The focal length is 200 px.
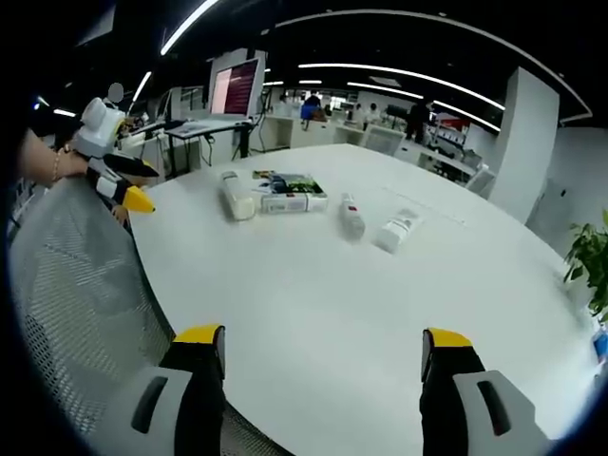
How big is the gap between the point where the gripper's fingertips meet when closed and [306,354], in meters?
0.07

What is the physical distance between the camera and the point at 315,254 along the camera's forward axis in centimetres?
28.2

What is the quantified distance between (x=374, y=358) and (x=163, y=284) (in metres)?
0.26

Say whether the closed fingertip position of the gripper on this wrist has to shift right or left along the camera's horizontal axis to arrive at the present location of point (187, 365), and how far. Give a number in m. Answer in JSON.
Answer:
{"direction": "left", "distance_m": 0.067}

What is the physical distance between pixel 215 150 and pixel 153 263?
6.306 ft

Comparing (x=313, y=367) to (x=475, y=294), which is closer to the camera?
(x=313, y=367)

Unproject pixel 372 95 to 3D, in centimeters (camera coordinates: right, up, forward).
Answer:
(164.4, 406.9, 454.2)

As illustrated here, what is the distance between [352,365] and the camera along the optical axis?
15.8 centimetres

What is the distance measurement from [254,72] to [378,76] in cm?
567.1

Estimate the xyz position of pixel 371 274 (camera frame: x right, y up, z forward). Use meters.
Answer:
(0.077, -0.051, 0.262)

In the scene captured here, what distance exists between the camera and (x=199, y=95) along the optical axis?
3378 mm

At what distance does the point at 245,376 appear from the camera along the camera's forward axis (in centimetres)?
13.6

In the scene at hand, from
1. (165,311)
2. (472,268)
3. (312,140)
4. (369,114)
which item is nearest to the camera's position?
(165,311)

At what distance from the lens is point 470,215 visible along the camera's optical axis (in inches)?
20.51

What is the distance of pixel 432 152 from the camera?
2199mm

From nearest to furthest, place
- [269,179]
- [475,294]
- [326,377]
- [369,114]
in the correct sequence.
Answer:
[326,377]
[475,294]
[269,179]
[369,114]

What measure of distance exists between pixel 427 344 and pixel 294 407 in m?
0.12

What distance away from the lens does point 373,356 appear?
0.17 meters

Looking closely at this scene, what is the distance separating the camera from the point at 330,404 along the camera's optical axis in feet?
0.41

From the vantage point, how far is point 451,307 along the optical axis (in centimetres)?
22.1

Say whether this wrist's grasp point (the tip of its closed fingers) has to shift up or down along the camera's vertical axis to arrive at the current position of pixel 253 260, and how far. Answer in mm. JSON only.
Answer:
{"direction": "up", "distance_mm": 24}

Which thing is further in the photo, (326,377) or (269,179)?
(269,179)

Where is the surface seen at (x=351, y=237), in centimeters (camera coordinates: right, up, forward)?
(6.0, -0.2, 32.5)

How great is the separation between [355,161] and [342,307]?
2.231ft

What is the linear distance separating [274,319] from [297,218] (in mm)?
200

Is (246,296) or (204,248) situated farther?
(204,248)

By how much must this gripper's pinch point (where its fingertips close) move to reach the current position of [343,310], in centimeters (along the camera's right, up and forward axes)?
(2.0, -2.6, 8.4)
